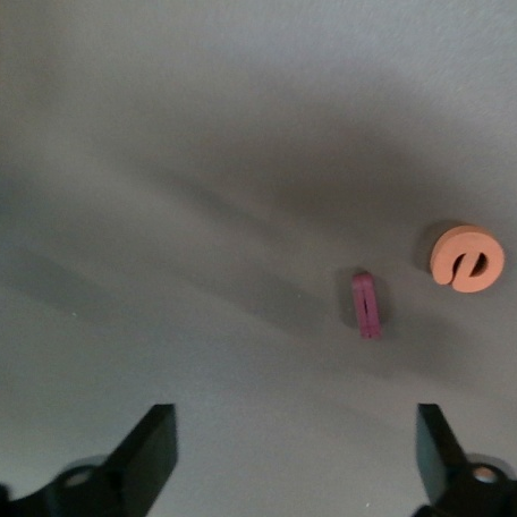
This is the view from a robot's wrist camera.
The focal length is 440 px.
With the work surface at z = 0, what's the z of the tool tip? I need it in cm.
3.3 cm
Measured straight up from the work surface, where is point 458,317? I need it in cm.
0.0 cm
